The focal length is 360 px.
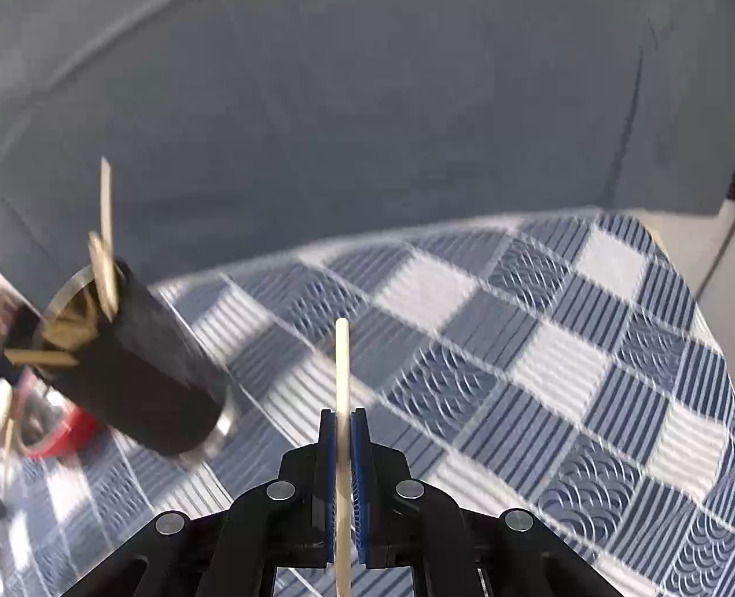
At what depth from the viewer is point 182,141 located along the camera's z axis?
28.8cm

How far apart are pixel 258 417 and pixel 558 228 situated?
36.8 cm

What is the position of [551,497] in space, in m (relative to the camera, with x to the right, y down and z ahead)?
(0.137, 0.138, 0.203)

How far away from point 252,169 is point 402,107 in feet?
0.511

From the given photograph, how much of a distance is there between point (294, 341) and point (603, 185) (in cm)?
38.8

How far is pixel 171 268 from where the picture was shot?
41.8 cm

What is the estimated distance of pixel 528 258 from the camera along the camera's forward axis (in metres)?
0.342

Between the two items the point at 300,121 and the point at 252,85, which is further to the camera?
the point at 300,121

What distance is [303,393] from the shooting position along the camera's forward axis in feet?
0.984

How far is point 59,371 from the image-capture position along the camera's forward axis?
0.158 meters

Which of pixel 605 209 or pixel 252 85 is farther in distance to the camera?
pixel 605 209

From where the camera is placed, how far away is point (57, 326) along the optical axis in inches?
8.03

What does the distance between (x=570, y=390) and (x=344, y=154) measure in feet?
0.946

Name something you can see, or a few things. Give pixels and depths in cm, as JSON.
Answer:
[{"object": "black cup", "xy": [146, 371], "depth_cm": 20.2}]

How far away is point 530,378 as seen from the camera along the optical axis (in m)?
0.268

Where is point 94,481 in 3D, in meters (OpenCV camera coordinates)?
(-0.298, 0.195, 0.267)

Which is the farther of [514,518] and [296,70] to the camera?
[296,70]

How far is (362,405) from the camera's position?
283 millimetres
